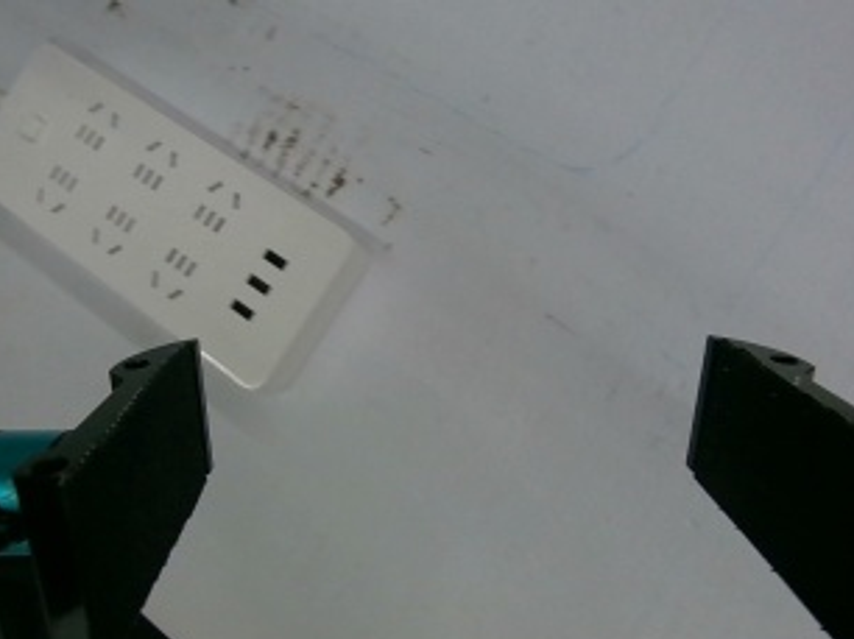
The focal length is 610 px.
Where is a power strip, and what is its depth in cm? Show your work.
Location: (210, 246)
Endpoints: (112, 289), (215, 140)
Span in the image = sqrt((215 - 112)^2 + (289 - 140)^2) = 181 px
Physical span: about 8.9 cm
Distance = focal length * physical span / span in the image = 610 * 8.9 / 181 = 30.0 cm
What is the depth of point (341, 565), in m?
0.288
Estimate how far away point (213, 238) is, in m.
0.288
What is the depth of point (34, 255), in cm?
34.3
